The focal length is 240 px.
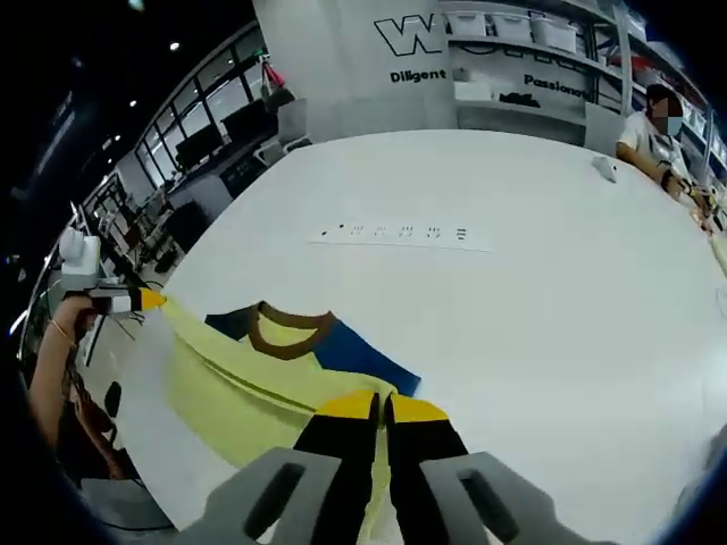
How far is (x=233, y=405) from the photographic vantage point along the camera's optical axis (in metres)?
0.215

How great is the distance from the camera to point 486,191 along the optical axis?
395 mm

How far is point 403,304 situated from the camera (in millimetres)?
279

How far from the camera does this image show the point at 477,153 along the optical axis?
0.511m

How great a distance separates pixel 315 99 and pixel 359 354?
262.0 centimetres

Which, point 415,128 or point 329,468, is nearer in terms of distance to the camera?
point 329,468

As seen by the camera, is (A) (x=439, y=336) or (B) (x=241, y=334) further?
(B) (x=241, y=334)

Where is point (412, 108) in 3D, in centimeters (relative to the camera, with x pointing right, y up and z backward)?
(14.5, 72.1, -77.9)

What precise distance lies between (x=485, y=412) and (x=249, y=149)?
245.8 centimetres

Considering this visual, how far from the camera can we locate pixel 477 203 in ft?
1.232

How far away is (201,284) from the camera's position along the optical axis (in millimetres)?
412

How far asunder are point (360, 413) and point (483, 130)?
2475 millimetres

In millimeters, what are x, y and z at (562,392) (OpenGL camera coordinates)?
(186, -108, -168)

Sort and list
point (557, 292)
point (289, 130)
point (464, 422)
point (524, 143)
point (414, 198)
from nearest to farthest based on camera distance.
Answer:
point (464, 422)
point (557, 292)
point (414, 198)
point (524, 143)
point (289, 130)

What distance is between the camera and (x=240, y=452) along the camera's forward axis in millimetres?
178

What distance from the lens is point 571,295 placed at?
229 mm

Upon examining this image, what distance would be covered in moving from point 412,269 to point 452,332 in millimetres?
102

